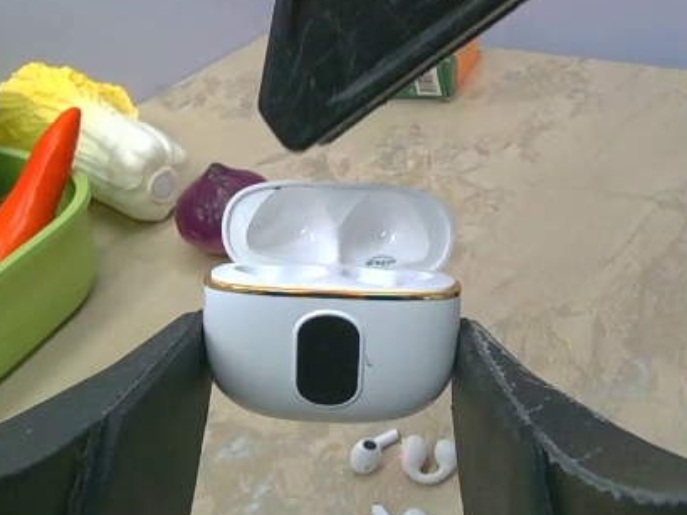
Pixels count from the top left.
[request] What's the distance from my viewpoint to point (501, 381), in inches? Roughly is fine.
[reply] Roughly 4 in
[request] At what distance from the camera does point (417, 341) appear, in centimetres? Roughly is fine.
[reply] Roughly 13 cm
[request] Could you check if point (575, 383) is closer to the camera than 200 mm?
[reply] Nope
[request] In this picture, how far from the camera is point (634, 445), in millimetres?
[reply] Roughly 83 mm
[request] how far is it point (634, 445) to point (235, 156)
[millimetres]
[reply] Roughly 573 mm
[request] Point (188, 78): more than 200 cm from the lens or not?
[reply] Nope
